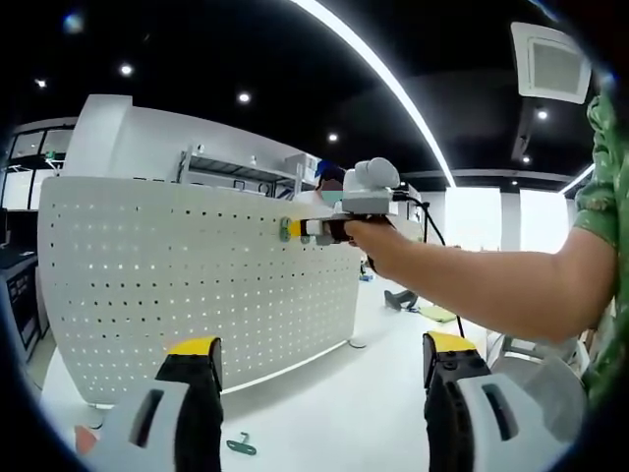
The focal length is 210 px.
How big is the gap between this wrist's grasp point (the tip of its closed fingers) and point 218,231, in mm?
231

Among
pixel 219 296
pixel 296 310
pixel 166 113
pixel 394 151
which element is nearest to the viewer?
pixel 219 296

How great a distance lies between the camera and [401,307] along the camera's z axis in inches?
33.28

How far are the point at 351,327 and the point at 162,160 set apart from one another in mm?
2712

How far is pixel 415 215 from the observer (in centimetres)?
208.2

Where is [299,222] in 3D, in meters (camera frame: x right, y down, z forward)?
(-0.038, -0.035, 0.394)

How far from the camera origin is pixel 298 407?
287 mm

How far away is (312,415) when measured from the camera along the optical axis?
0.882 feet

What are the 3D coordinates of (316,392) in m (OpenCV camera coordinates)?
(-0.005, 0.303, 0.335)

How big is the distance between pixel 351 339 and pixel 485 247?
5340 mm

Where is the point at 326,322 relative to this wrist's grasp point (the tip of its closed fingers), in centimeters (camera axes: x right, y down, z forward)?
(2.1, 15.1, 36.7)

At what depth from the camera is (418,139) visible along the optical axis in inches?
127.78

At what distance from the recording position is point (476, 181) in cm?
420.8

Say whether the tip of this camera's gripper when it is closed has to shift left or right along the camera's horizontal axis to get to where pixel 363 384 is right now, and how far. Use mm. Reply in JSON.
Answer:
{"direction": "right", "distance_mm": 96}

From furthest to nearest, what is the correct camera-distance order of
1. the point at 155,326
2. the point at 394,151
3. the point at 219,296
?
the point at 394,151 > the point at 219,296 > the point at 155,326

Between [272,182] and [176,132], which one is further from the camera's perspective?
[272,182]

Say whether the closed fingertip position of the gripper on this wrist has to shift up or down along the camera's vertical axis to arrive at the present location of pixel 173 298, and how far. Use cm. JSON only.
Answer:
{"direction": "down", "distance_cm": 3.2}

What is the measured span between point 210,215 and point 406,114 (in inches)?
131.37

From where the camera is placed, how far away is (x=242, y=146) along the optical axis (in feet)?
8.966

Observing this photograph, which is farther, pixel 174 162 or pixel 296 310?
pixel 174 162

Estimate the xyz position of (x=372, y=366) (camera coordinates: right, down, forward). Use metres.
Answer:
(0.133, 0.310, 0.437)

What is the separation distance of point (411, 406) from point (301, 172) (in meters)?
2.810

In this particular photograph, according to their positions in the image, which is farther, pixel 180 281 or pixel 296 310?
pixel 296 310

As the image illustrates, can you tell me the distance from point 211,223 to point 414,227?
216.7 cm

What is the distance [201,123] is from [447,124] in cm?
370.0

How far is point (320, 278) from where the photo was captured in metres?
0.462

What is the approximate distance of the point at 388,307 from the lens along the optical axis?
88.4 cm
